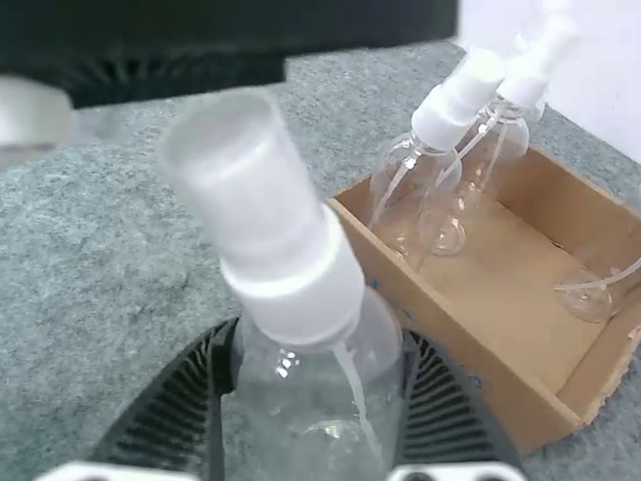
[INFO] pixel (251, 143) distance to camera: 2.6 inches
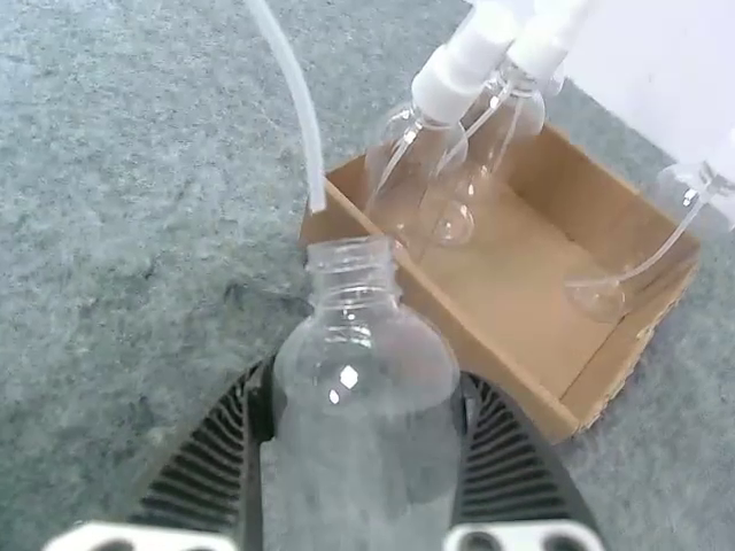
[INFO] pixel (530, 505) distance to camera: 3.2 inches
